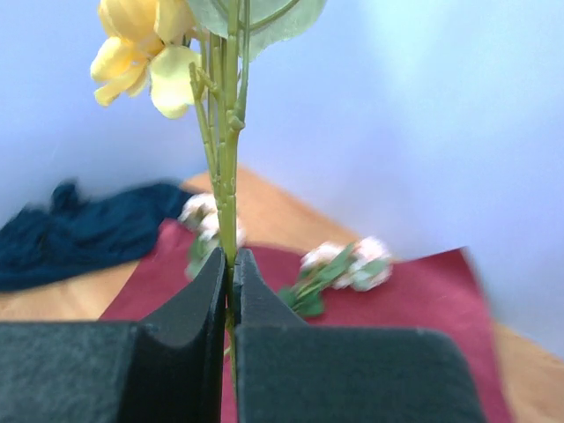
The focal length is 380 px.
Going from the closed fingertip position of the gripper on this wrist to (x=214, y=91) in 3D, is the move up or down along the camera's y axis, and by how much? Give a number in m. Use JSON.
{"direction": "up", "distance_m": 0.057}

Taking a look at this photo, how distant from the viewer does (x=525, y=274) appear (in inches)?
20.11

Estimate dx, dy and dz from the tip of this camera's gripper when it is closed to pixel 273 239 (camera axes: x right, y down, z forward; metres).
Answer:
(0.002, 0.032, 0.541)

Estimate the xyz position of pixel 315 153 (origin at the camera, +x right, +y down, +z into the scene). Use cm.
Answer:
(6.0, -10.5, 69.9)

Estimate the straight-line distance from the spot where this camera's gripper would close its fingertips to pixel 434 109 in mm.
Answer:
448

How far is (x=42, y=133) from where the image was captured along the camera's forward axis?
0.61 meters

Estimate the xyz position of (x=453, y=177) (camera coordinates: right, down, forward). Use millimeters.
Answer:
(229, -46, 530)

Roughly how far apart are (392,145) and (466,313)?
0.26m

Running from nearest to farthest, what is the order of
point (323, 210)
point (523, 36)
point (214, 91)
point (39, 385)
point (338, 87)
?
point (39, 385) → point (214, 91) → point (523, 36) → point (338, 87) → point (323, 210)

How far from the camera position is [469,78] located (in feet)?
1.52

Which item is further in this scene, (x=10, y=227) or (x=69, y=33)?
(x=10, y=227)

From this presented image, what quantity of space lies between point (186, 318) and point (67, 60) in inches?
26.21

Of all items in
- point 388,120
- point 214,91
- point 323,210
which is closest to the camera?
point 214,91

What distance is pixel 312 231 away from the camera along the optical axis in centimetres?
71.2

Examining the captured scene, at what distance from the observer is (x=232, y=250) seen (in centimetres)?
13.6

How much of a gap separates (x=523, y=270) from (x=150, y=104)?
67.3 cm

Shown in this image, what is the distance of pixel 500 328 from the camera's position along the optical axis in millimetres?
557

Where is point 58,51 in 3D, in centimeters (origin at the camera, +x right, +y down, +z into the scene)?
(-35.9, -25.8, 57.5)

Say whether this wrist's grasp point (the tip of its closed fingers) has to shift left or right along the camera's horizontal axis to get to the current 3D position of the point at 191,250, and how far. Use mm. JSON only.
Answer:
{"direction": "left", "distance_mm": 131}

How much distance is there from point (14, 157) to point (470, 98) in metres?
0.69

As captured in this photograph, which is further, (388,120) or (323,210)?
(323,210)

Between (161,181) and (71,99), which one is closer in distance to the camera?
(71,99)

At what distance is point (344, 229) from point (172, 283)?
32.7 centimetres

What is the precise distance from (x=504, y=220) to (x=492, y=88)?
166mm

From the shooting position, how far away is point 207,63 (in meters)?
0.12

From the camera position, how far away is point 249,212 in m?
0.75

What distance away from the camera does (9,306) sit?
1.772ft
